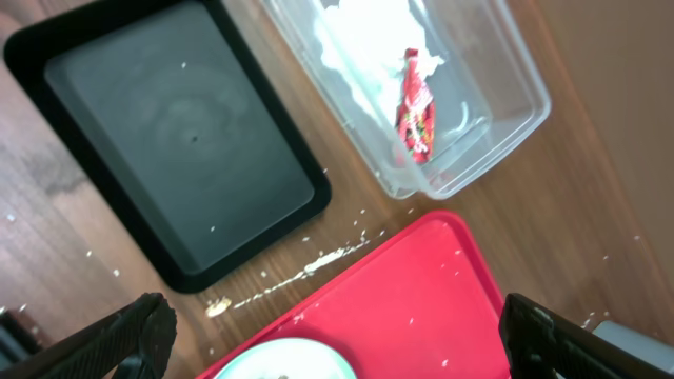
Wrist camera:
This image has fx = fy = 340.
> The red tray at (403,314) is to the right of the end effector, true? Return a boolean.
true
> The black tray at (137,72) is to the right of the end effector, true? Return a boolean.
false
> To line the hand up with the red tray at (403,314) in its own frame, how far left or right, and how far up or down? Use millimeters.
To line the gripper up with the red tray at (403,314) in its own frame, it should move 85 millimeters right and 258 millimeters down.
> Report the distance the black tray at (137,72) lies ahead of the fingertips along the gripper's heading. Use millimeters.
Close to 289 millimeters.
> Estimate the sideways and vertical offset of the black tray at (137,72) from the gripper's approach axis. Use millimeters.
It's 202 millimeters left and 29 millimeters up in the gripper's frame.
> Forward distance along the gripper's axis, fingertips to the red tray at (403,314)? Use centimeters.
Approximately 24.7 centimeters.
